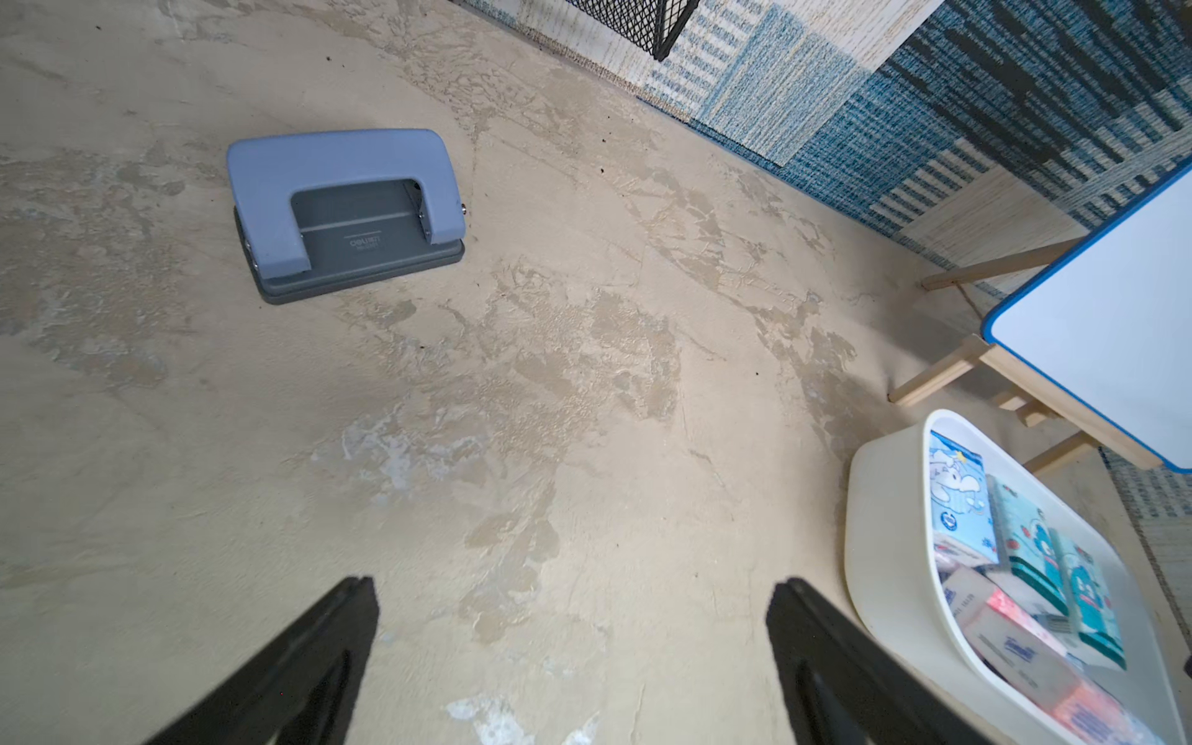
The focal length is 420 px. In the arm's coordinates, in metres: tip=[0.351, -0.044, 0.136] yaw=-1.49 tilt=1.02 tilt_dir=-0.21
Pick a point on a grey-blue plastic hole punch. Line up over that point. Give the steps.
Grey-blue plastic hole punch: pixel (349, 208)
Where the gripper would land: (469, 597)
Offset right in the picture ≈ -0.086 m
Offset up in the picture ≈ 0.170 m
Picture right, in the arm's axes = (cos(yaw), sin(yaw)) = (cos(-1.49), sin(-1.49)) = (0.081, -0.997)
Picture up, in the arm's axes = (-sin(yaw), cos(yaw)) = (0.997, 0.081)
Move = offset right × picture right + offset up × picture up = -0.086 × (0.081, -0.997) + 0.170 × (0.997, 0.081) = (0.163, 0.100) m
Target = tip + move = (0.351, -0.044) + (0.163, 0.100) = (0.514, 0.056) m
Distance to move = √(0.163² + 0.100²) = 0.191 m
Lined up already (within 0.02 m)? 0.191 ≥ 0.02, so no
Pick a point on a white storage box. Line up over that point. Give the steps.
White storage box: pixel (891, 575)
Where the gripper would land: (469, 597)
Offset right in the picture ≈ 0.242 m
Offset up in the picture ≈ 0.008 m
Picture right, in the arm's axes = (cos(yaw), sin(yaw)) = (cos(-1.49), sin(-1.49)) = (0.081, -0.997)
Picture up, in the arm's axes = (-sin(yaw), cos(yaw)) = (0.997, 0.081)
Move = offset right × picture right + offset up × picture up = 0.242 × (0.081, -0.997) + 0.008 × (0.997, 0.081) = (0.028, -0.241) m
Target = tip + move = (0.351, -0.044) + (0.028, -0.241) = (0.379, -0.285) m
Distance to move = √(0.028² + (-0.241)²) = 0.243 m
Lined up already (within 0.02 m)? 0.243 ≥ 0.02, so no
